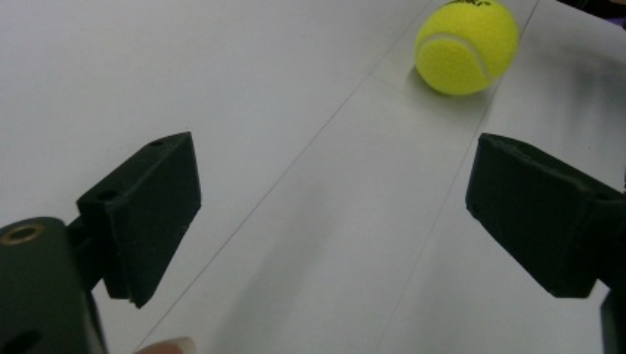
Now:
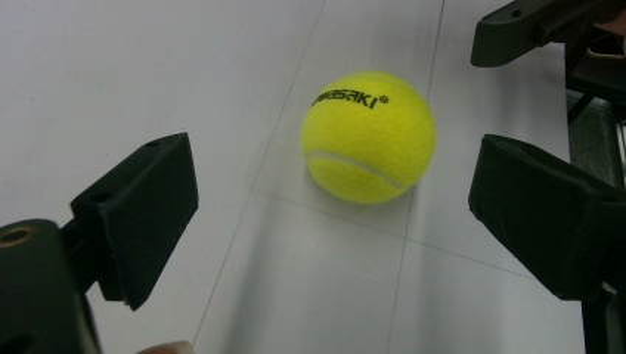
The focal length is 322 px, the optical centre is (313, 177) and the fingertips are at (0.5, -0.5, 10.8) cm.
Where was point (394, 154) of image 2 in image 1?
[488, 36]
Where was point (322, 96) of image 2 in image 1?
[448, 3]
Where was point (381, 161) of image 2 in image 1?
[478, 39]
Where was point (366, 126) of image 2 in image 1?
[473, 15]
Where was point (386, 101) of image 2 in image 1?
[488, 4]
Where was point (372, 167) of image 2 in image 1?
[470, 42]
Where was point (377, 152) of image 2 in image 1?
[476, 31]
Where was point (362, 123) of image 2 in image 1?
[470, 13]
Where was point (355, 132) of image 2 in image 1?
[464, 17]
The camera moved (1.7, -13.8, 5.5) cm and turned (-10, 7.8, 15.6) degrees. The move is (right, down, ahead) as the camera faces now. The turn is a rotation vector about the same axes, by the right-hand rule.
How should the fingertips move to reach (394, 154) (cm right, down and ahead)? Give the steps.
Same point in image 1: (488, 36)
Lens distortion: small
Without the rotation = (488, 36) rotated by (10, -7.8, -15.6) degrees = (398, -66)
Parallax in y = -66 - 154 = -220 px
Pixels from centre = -66 - 177 = -243 px
Depth = (focal length × move down - pixels from centre × move ahead) / parallax = (322 × (-13.8) - (-243) × 5.5) / (-220) = (-4443.6 - (-1336.5)) / (-220) = -3107.1 / (-220) = 14.1 cm
Right of the camera = (x - centre x) × depth / focal length = (394 - 313) × 14.1 / 322 = 3.5 cm
Down from the camera = (y - centre y) × depth / focal length = (154 - 177) × 14.1 / 322 = -1.0 cm
From the fingertips = (right, down, depth) - fingertips = (3.5, -1.0, 14.1) - (0.5, -0.5, 10.8) = (3.0, -0.5, 3.3) cm
Between the fingers? no
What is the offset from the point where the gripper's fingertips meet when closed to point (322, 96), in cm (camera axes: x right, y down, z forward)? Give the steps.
Same point in image 1: (448, 3)
Lens distortion: small
Without the rotation = (448, 3) rotated by (10, -7.8, -15.6) degrees = (350, -97)
Parallax in y = -97 - 96 = -193 px
Pixels from centre = -97 - 177 = -274 px
Depth = (focal length × move down - pixels from centre × move ahead) / parallax = (322 × (-13.8) - (-274) × 5.5) / (-193) = (-4443.6 - (-1507)) / (-193) = -2936.6 / (-193) = 15.2 cm
Right of the camera = (x - centre x) × depth / focal length = (322 - 313) × 15.2 / 322 = 0.4 cm
Down from the camera = (y - centre y) × depth / focal length = (96 - 177) × 15.2 / 322 = -3.8 cm
From the fingertips = (right, down, depth) - fingertips = (0.4, -3.8, 15.2) - (0.5, -0.5, 10.8) = (-0.1, -3.3, 4.4) cm
Between the fingers? no
